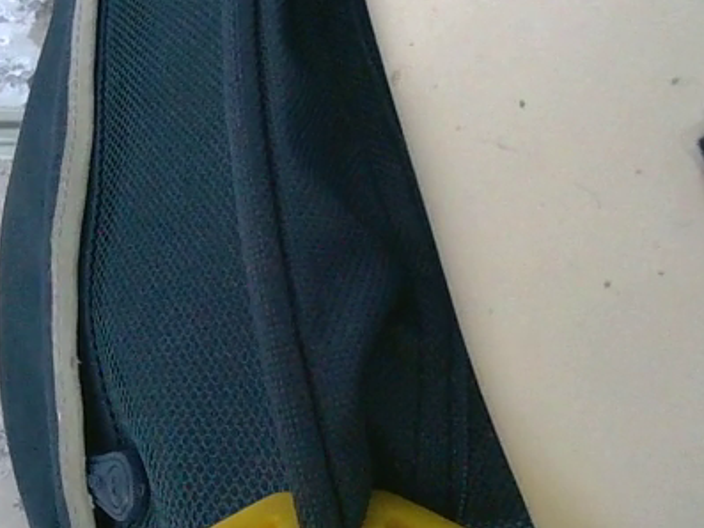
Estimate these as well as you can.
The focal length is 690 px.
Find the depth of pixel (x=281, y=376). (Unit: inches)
Approximately 3.3 in.
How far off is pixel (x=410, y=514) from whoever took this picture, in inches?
I'd say 3.3 in.
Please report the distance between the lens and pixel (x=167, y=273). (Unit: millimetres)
Looks like 114 mm.
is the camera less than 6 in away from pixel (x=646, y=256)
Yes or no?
Yes.
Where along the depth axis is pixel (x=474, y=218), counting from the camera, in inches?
Its depth is about 3.5 in.
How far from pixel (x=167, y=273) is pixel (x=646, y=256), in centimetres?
Roughly 7.3 cm.
